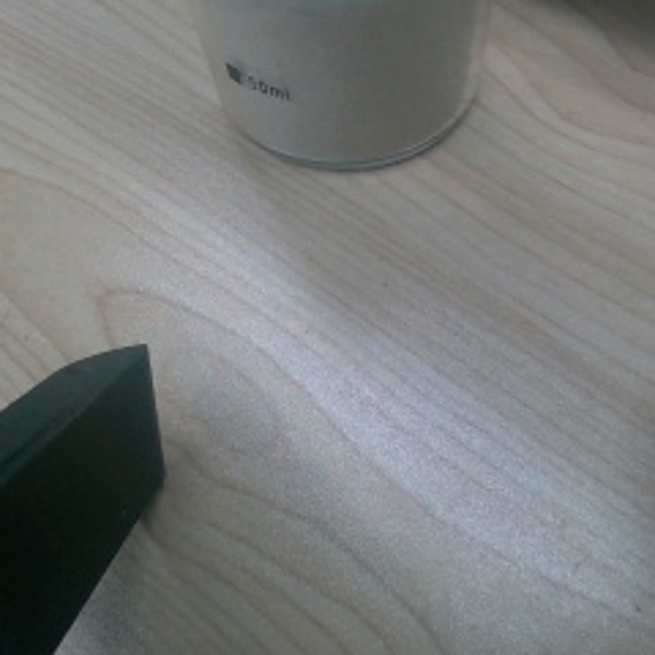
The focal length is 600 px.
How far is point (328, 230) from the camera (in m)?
0.108
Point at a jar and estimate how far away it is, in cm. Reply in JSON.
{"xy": [342, 75], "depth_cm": 9.4}
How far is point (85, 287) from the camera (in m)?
0.104
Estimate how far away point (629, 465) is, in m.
0.088
